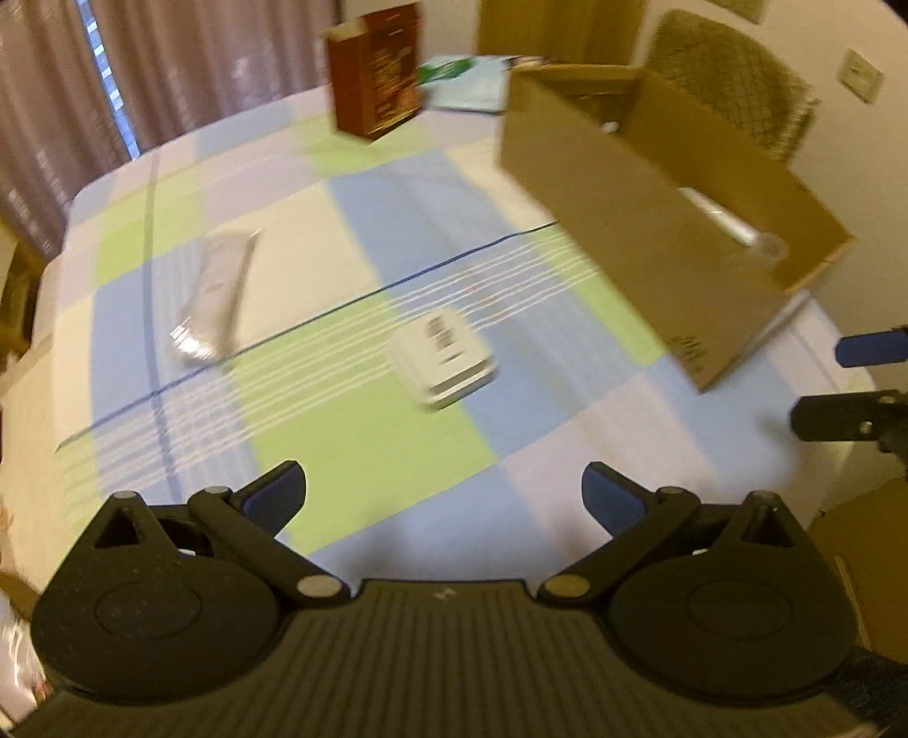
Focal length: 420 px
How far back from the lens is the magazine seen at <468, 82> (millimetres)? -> 504 millimetres
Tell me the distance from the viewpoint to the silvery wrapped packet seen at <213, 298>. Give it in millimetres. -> 318 millimetres
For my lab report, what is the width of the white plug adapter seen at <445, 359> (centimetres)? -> 6.2 centimetres
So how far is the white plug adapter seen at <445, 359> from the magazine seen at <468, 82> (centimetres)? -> 45.2 centimetres
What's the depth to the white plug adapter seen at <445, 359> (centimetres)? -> 28.4 centimetres
